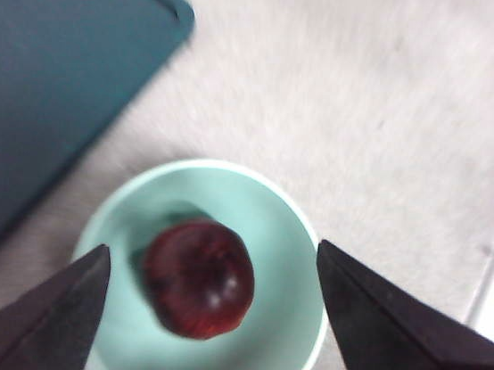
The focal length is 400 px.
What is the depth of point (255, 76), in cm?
29.6
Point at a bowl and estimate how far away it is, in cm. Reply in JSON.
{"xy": [284, 237], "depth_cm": 22.4}
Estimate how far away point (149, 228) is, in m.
0.24
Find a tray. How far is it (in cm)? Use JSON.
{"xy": [20, 86], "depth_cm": 26.7}
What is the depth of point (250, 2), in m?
0.32
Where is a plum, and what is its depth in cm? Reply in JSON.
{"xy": [198, 279], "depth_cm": 18.6}
